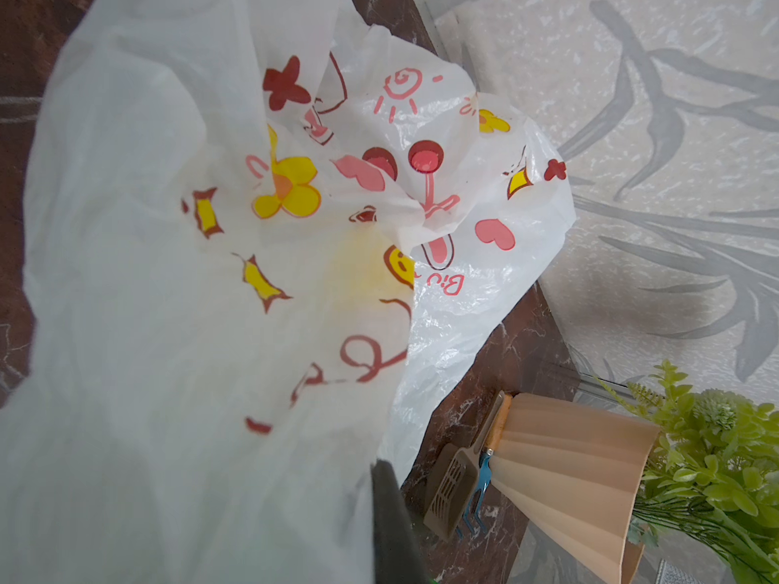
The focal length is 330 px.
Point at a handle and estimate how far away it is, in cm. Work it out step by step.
Location: (499, 398)
Edges: (473, 452), (503, 393)
Size in the image = √((503 - 473)² + (452 - 393)²) = 66 px
Actual size ≈ 9.3 cm
Distance = focal length × actual size / size in the image = 330 × 9.3 / 66 = 46.5 cm
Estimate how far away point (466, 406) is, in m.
0.466
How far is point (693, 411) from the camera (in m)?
0.379
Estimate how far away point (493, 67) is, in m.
0.363
